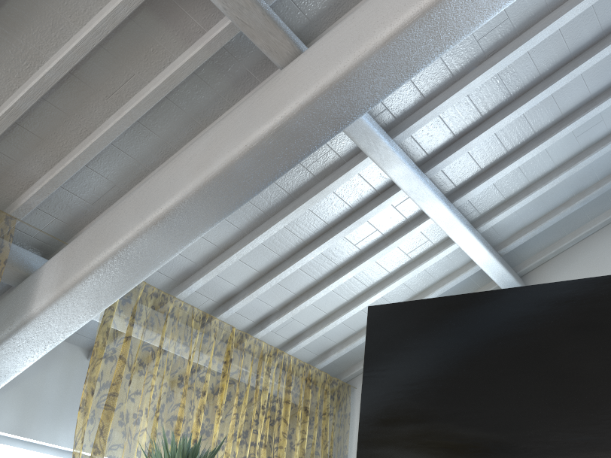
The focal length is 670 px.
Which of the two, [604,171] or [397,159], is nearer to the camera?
[397,159]

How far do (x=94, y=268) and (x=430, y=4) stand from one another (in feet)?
6.80

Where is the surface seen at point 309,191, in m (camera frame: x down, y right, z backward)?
(-0.24, 0.03, -4.24)

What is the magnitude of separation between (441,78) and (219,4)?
4.97 feet

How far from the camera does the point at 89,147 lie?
3493 millimetres

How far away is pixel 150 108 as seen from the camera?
11.2ft

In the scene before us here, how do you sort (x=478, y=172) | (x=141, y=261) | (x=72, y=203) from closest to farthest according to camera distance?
(x=141, y=261)
(x=72, y=203)
(x=478, y=172)

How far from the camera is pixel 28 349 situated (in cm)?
376

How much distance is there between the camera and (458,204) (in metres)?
4.65

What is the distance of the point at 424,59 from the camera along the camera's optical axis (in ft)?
9.85

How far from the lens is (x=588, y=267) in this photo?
529 centimetres

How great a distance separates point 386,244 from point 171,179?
1961mm

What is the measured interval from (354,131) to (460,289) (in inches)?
95.9

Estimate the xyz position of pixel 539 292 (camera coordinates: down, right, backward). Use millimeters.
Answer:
(346, 1283, -3657)

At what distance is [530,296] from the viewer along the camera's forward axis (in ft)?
12.1

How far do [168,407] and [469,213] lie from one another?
7.33 m

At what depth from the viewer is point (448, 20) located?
2.88 m

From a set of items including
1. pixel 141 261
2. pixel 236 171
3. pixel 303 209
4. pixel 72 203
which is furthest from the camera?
pixel 303 209

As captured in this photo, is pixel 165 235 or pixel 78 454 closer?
pixel 165 235

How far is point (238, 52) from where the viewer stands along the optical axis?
3.39 metres

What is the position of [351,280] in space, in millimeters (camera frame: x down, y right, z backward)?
(396, 353, -5089)

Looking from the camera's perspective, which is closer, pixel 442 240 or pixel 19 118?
pixel 19 118

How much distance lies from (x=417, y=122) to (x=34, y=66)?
2.12m
